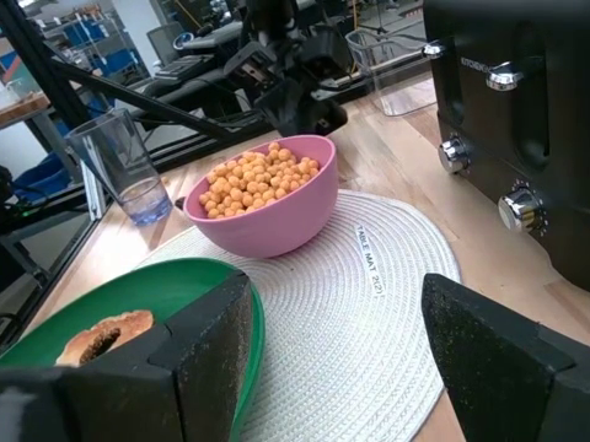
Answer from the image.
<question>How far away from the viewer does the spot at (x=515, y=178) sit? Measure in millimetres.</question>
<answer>Its depth is about 268 millimetres.</answer>
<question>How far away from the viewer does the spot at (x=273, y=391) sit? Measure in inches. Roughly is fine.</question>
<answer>I'd estimate 10 inches.</answer>
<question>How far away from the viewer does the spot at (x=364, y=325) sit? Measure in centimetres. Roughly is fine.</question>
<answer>Estimated at 28 centimetres.</answer>
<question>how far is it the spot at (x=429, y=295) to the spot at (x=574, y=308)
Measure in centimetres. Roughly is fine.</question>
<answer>I get 19 centimetres.</answer>
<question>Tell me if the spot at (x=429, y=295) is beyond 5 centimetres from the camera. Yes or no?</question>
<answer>Yes.</answer>
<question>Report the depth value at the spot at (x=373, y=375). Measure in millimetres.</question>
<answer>Close to 241 millimetres.</answer>
